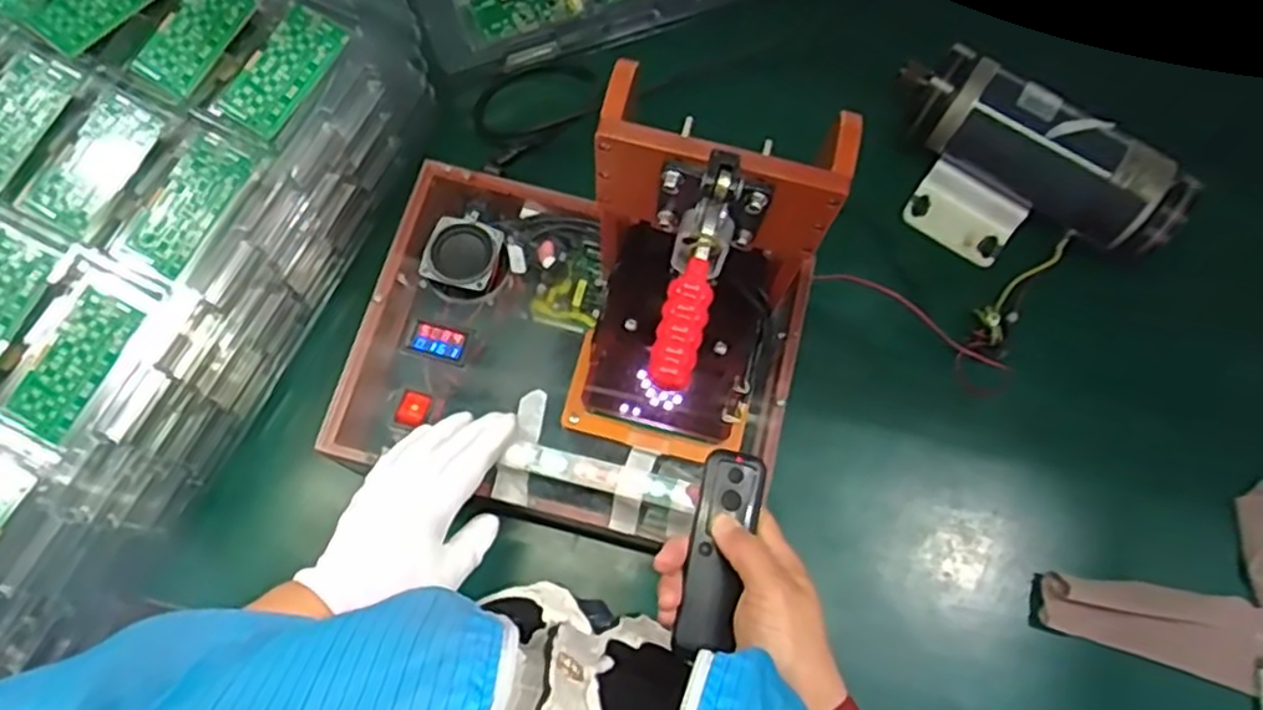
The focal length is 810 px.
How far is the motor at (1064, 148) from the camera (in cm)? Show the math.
Edge pixels: (900, 71), (1185, 223)
Actual size ≈ 26.3 cm
Size in pixels = sqrt((1185 - 900)^2 + (223 - 71)^2) = 323 px
Depth = focal length * actual size / size in pixels = 810 * 26.3 / 323 = 66.0 cm
